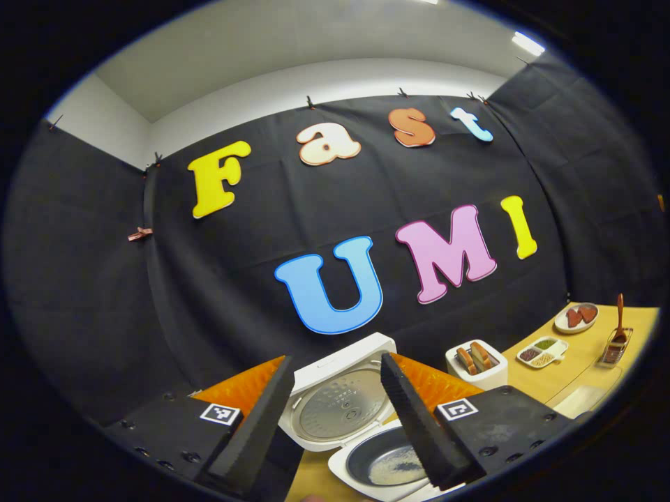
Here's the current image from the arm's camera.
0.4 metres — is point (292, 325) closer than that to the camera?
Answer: Nope
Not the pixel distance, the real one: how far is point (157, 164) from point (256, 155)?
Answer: 0.575 metres
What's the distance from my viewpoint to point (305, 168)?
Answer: 0.768 metres
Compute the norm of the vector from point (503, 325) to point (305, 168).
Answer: 1.046 metres
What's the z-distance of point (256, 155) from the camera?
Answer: 0.777 metres
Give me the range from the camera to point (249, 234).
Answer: 0.719 metres
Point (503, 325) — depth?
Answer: 0.658 metres
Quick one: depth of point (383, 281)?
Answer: 0.700 metres
